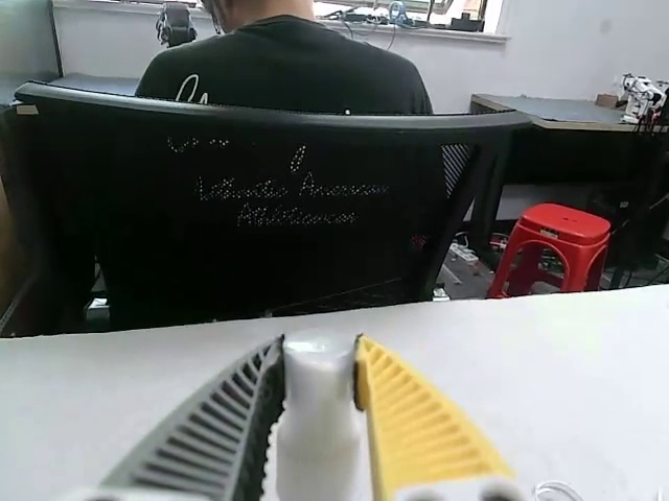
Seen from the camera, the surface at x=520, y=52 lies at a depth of 2.10 metres.
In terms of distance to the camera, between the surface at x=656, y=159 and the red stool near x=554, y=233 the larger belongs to the surface at x=656, y=159.
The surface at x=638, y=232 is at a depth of 1.87 metres.
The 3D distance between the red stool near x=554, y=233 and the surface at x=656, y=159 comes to 0.69 metres.
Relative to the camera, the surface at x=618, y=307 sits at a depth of 0.45 metres.
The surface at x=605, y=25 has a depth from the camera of 2.12 metres.
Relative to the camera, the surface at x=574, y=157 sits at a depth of 2.13 metres.
